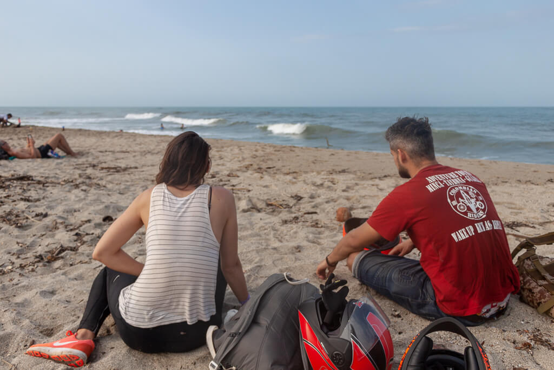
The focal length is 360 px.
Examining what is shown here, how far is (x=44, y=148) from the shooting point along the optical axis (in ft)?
26.3

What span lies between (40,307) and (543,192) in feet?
21.0

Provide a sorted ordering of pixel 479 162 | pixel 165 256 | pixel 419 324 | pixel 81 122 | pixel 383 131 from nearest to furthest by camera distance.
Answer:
pixel 165 256, pixel 419 324, pixel 479 162, pixel 383 131, pixel 81 122

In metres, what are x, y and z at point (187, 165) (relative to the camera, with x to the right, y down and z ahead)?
(-0.49, -0.11, 1.97)

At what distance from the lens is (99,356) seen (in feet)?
6.82

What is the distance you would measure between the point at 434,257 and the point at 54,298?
2.68 meters

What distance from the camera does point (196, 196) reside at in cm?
195

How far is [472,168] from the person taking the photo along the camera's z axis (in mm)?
7520

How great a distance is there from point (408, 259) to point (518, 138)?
15877mm

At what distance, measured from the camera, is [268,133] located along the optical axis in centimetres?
2031

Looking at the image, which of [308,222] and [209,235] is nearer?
[209,235]

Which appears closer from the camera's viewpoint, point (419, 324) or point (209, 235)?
point (209, 235)

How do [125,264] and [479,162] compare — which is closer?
[125,264]

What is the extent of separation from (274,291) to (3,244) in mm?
3080

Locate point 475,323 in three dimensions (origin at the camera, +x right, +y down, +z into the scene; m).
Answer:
(1.25, 0.87, 2.27)

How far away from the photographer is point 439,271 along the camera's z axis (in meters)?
2.17

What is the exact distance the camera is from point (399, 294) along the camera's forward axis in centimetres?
246

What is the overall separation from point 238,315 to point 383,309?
1.18 metres

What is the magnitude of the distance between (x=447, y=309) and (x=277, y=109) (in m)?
66.9

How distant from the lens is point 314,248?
3.59m

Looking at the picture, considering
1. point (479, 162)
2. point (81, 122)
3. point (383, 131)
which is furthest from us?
point (81, 122)

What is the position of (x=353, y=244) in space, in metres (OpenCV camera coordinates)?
(0.50, 0.39, 2.38)

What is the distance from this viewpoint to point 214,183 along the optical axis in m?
6.17
